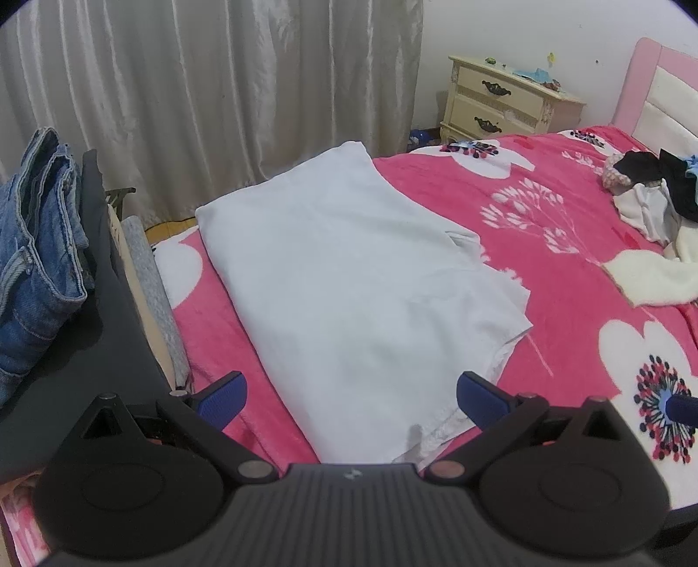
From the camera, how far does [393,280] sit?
0.895ft

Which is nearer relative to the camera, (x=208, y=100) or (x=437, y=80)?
(x=208, y=100)

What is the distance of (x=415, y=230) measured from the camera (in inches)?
12.42

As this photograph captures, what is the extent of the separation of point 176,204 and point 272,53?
2.212 ft

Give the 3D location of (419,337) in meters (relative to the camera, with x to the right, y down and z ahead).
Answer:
(0.049, 0.033, 0.232)

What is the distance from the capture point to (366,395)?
0.695 ft

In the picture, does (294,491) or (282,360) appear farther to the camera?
(282,360)

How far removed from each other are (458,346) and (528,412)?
148 mm

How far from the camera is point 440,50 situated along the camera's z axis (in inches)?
48.72

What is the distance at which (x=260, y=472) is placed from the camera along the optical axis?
58 mm

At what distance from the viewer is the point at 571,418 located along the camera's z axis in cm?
7.5

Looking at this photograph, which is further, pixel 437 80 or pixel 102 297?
pixel 437 80

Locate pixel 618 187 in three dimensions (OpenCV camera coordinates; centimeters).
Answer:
(53.7, -21.2, 46.7)

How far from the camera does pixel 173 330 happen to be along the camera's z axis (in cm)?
22.9

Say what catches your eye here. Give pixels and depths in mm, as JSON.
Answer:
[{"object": "bed", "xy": [567, 305], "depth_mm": 300}]

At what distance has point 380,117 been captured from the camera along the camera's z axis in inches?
51.35

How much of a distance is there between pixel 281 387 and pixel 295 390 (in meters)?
0.01

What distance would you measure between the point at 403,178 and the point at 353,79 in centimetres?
100.0
